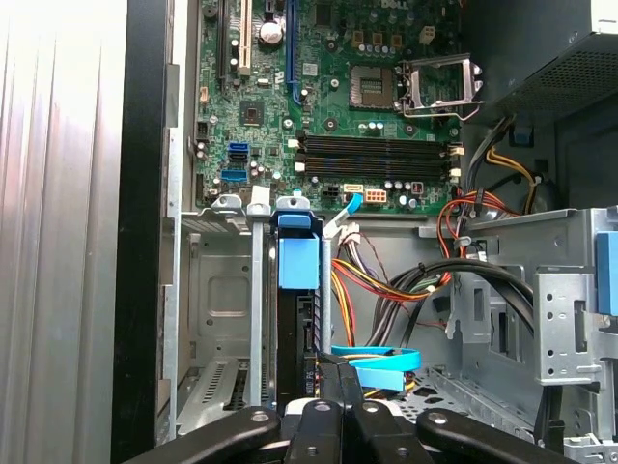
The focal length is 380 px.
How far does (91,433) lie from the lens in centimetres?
32.9

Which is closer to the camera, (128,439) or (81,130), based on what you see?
(128,439)

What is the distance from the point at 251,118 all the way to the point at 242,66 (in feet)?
0.146

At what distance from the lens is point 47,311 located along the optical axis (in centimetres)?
33.1

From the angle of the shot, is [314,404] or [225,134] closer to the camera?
[314,404]

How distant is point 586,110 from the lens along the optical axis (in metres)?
0.343

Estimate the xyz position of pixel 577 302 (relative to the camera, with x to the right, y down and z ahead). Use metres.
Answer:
(0.150, 0.037, 0.211)

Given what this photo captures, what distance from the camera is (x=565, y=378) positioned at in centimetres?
20.6

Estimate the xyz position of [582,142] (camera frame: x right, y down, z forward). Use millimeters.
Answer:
(254, -87, 350)

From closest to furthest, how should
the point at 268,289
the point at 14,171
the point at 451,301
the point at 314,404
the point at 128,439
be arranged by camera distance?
1. the point at 314,404
2. the point at 128,439
3. the point at 268,289
4. the point at 451,301
5. the point at 14,171

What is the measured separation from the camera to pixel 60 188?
338mm

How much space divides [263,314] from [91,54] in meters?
0.307

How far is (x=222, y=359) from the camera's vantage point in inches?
13.19

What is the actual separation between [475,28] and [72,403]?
0.490 m

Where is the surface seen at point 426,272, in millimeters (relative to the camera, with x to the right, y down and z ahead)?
(94, 29, 307)

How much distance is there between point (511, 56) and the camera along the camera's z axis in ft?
0.982

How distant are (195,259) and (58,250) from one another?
0.396 feet

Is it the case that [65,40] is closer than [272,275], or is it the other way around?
[272,275]

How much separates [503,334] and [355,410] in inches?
11.77

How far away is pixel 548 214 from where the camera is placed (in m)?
0.238

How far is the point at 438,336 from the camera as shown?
0.364m

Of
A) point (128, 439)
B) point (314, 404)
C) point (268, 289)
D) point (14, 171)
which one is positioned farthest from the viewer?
point (14, 171)

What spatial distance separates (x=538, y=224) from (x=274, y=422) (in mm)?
230
